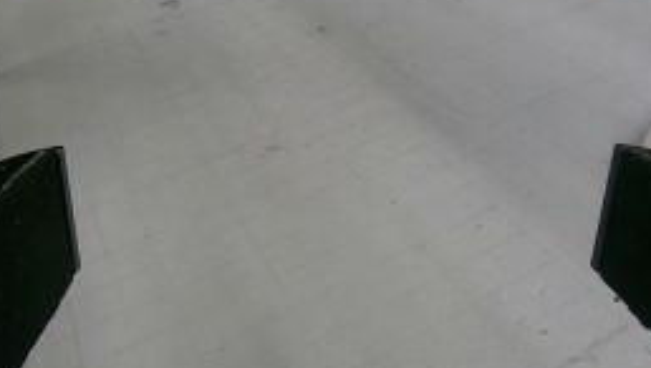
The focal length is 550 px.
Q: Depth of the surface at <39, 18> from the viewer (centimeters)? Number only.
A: 49.1
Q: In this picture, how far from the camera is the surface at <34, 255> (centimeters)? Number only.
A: 7.4
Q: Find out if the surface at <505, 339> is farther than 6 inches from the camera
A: yes
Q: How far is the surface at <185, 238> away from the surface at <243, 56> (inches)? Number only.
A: 7.0
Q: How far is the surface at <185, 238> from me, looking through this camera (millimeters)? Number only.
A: 290
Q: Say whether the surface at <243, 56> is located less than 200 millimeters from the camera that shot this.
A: no
